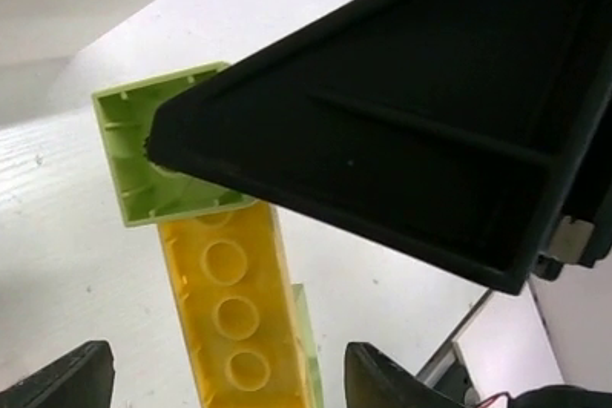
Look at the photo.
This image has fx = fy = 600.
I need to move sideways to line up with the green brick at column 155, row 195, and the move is 19 mm to the left.
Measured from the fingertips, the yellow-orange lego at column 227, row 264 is 25 mm away.
